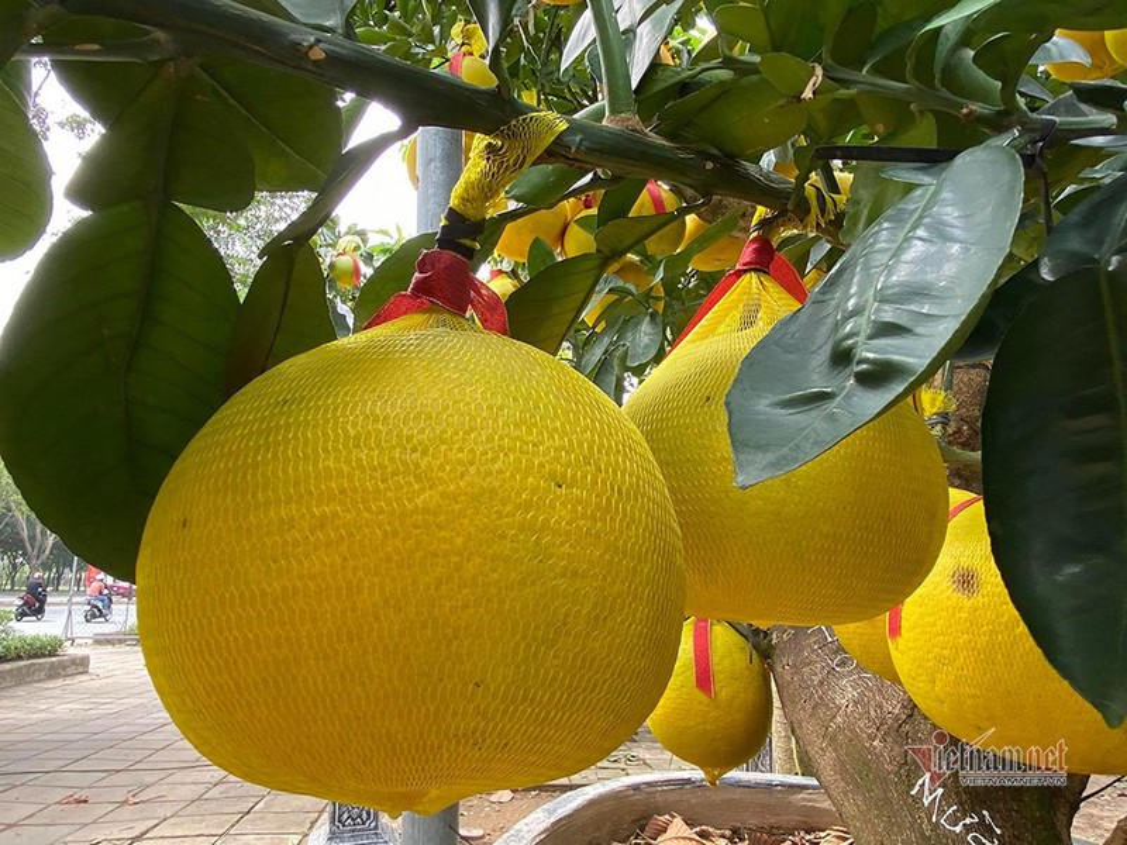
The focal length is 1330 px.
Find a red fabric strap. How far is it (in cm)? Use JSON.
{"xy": [445, 292], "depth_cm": 52.2}
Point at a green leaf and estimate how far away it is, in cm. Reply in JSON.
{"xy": [875, 318], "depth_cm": 42.7}
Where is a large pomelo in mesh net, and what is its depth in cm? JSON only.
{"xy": [413, 572], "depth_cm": 42.3}
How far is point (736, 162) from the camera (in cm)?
64.0
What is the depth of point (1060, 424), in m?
0.470
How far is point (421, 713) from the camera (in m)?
0.426
